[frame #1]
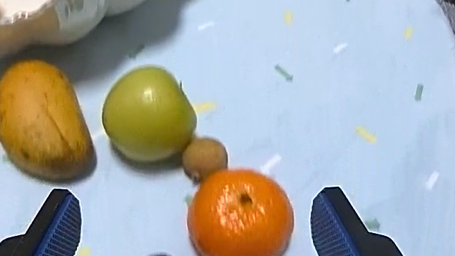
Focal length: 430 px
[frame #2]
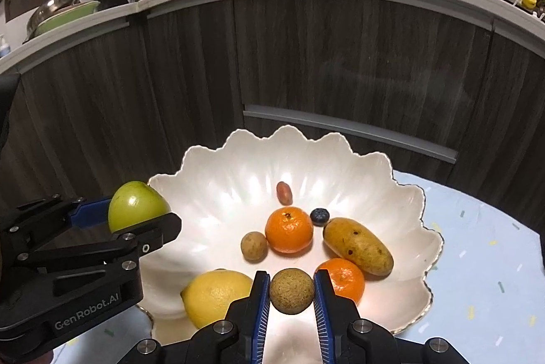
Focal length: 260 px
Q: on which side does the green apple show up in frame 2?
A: left
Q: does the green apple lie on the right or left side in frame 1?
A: left
